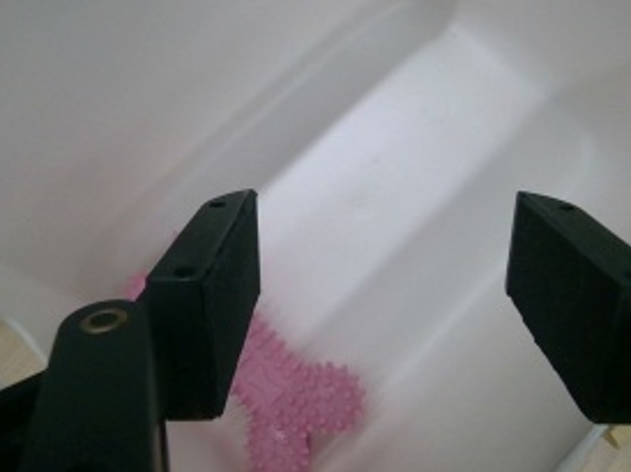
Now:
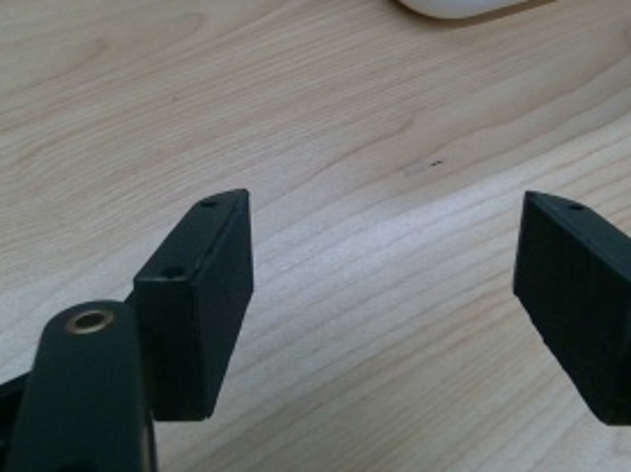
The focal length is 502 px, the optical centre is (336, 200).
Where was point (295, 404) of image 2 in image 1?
out of view
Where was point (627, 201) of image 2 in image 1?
out of view
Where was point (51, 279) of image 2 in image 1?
out of view
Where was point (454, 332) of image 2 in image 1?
out of view
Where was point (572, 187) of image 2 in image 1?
out of view
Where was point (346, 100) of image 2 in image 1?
out of view
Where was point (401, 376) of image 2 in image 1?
out of view
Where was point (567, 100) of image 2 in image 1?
out of view
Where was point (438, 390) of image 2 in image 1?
out of view
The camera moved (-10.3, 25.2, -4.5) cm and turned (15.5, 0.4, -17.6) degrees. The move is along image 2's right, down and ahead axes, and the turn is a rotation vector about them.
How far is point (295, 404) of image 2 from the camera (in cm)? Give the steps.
Match in image 1: out of view, so can't triangulate
Depth by eye ≈ 14.3 cm
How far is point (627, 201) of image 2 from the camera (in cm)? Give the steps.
Match in image 1: out of view, so can't triangulate
Depth by eye ≈ 19.2 cm
